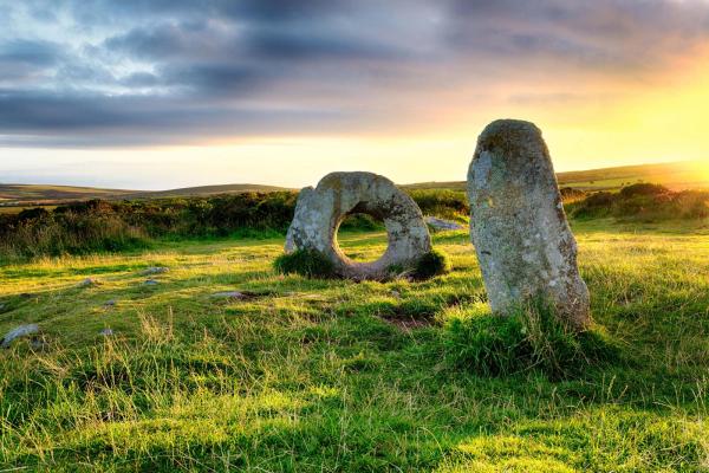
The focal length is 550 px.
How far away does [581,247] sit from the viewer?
53.6 feet

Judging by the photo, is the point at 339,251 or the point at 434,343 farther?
the point at 339,251

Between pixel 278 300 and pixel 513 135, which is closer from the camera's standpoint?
pixel 513 135

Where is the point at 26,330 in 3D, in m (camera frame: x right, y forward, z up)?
(-5.19, 8.66, -1.49)

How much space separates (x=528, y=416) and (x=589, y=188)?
7154cm

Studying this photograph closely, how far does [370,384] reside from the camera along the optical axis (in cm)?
661

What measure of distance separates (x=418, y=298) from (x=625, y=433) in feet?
18.3

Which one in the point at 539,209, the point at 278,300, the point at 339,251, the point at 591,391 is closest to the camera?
the point at 591,391

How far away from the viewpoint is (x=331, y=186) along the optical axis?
560 inches

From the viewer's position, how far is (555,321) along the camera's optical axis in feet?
24.5

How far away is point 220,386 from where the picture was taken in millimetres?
6680

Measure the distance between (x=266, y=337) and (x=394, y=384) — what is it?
8.35ft

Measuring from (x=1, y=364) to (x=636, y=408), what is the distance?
793cm

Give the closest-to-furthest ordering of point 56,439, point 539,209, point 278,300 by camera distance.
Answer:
point 56,439 < point 539,209 < point 278,300

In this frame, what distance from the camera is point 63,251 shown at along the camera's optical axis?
2128cm

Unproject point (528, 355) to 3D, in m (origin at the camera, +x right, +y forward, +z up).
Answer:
(2.29, 7.19, -1.56)

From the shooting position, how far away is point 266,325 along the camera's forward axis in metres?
8.77

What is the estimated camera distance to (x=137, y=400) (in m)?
6.21

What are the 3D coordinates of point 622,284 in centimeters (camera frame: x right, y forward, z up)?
(490, 1002, -88)

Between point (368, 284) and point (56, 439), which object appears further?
point (368, 284)

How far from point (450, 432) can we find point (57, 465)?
11.4ft

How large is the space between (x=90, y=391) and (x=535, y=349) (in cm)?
545

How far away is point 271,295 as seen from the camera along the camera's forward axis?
1116 cm
